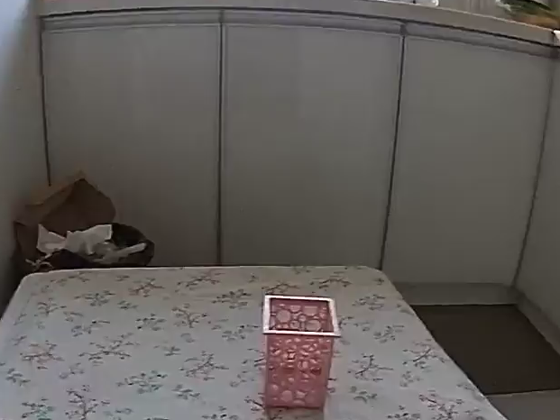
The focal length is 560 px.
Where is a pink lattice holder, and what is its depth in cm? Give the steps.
Position in the image: (299, 377)
Edge pixels: (301, 297), (301, 407)
Span in the image = 407 − 297 = 110 px
Physical span ≈ 12.2 cm
Distance = focal length × physical span / span in the image = 560 × 12.2 / 110 = 62.1 cm
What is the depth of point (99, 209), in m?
1.089
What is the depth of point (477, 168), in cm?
125.5
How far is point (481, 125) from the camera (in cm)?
120.5
